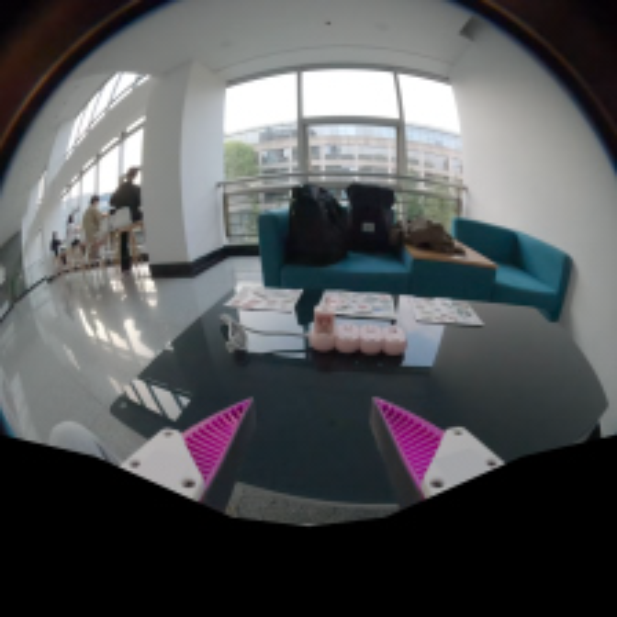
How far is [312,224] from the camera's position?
104.2 cm

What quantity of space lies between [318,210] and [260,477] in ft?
3.330

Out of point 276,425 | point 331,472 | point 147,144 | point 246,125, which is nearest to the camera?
point 331,472

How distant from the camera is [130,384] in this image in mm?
369

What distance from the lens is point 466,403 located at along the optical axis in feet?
1.045

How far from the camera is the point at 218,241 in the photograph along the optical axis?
3.150 meters

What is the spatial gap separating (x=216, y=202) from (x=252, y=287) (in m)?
2.763

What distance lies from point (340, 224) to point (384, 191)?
44.1 centimetres

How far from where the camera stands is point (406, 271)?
1017mm

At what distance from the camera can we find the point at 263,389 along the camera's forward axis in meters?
0.387

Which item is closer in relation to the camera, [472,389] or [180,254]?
[472,389]

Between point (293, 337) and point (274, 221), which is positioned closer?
point (293, 337)

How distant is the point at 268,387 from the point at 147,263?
4141mm

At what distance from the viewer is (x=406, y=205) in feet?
8.759

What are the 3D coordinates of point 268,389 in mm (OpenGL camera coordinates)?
(-69, -139, -388)

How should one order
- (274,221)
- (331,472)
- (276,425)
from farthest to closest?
(274,221) → (276,425) → (331,472)

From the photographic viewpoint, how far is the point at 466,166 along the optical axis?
81.41 inches

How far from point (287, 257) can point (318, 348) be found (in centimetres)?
78.0

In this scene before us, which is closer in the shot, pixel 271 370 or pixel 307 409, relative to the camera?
pixel 307 409

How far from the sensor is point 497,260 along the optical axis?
4.516 ft

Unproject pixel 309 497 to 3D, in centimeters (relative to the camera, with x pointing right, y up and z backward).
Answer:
(0.1, -22.1, -21.5)

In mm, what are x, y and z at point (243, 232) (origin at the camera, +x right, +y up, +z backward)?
(-947, 1088, -3298)

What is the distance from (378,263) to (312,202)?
44.5 cm
